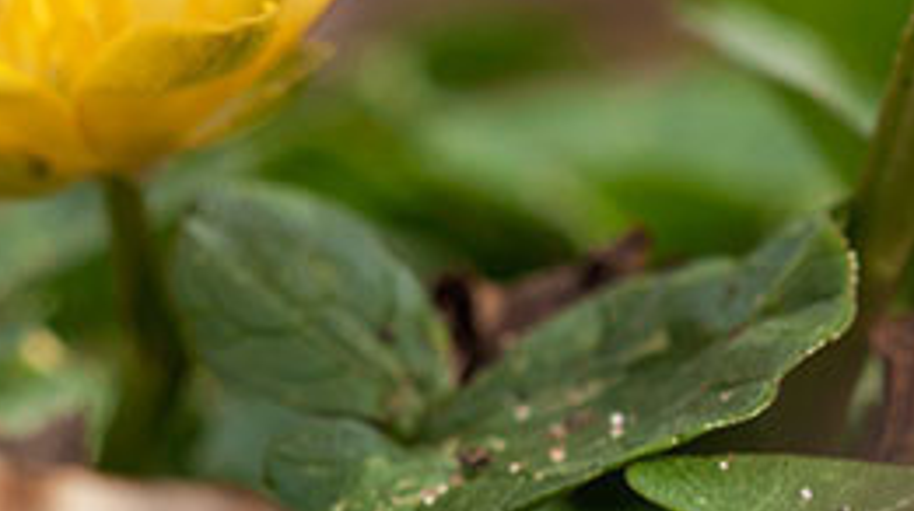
distance from camera to the point at (232, 348) in centimetres? No need to be exact. Write numbers in words.
Twelve centimetres.
distance from camera to the flower stalk near (884, 215) in centimetres? No need to be exact. Write numbers in words.
Twelve centimetres.
distance from camera to the heart-shaped leaf near (506, 411) in centimetres? No need to be exact. Write numbers in words.
Twelve centimetres.
distance from camera to the point at (19, 173) in centimetres? No need to be exact. Write numbers in words.
Twelve centimetres.
distance from camera to the point at (288, 320) in centimetres? No need to be exact. Write numbers in words.
Twelve centimetres.
distance from camera to the point at (253, 302) in centimetres? No need to be exact. Write numbers in words.
Twelve centimetres.
